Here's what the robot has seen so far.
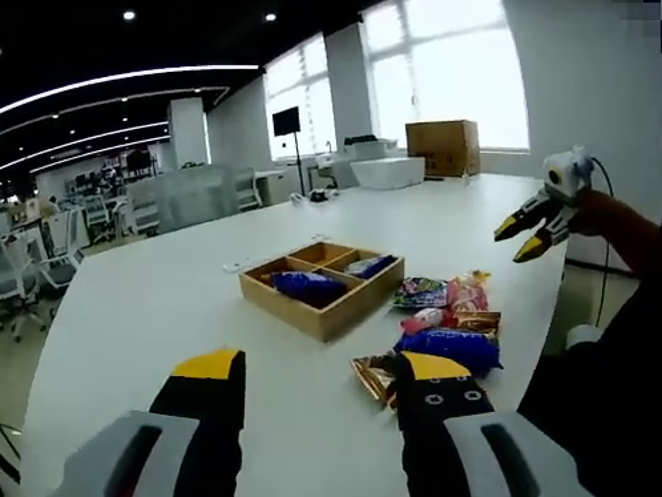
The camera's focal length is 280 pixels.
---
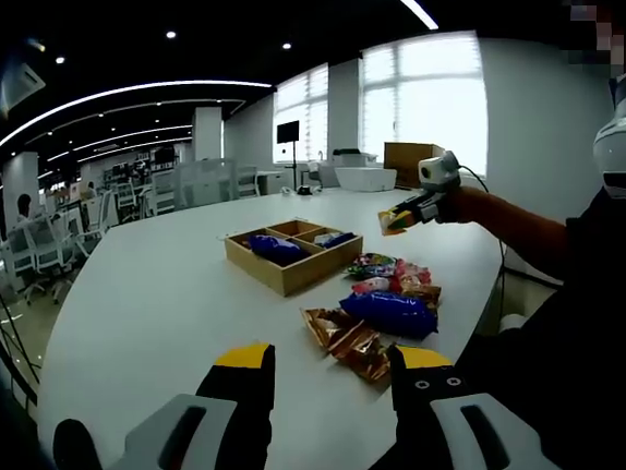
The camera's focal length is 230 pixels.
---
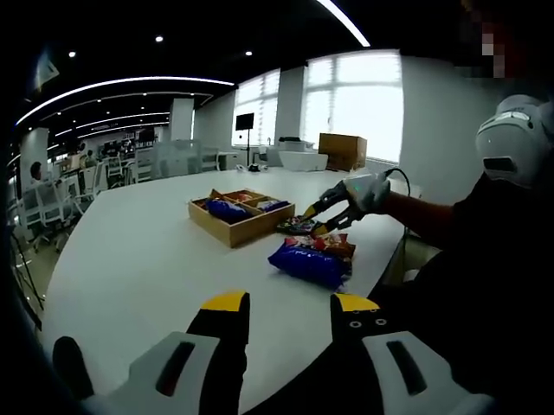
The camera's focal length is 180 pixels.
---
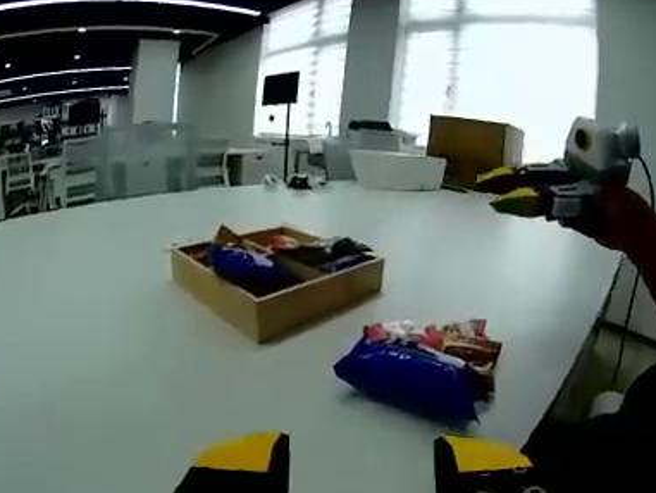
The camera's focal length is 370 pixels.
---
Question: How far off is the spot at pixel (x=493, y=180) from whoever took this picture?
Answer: About 0.363 m from the camera.

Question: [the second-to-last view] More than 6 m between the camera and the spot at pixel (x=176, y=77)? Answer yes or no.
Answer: no

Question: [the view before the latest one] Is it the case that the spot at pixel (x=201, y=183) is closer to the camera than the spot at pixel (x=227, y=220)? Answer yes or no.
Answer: no

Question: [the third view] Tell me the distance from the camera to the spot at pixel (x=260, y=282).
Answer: It's about 0.252 m away.

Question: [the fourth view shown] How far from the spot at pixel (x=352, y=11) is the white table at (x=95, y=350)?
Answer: Roughly 3.766 m.

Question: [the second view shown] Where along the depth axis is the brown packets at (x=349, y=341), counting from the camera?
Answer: Roughly 0.216 m.

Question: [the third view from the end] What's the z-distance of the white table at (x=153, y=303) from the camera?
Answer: It's 0.294 m away.

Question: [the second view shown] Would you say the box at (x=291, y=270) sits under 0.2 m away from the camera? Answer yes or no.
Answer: no

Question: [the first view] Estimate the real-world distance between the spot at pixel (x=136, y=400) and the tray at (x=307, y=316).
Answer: ~0.247 m

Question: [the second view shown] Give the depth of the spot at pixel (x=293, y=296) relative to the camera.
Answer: Roughly 0.333 m from the viewpoint.

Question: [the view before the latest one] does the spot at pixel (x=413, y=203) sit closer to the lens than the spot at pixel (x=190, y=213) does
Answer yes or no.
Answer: yes

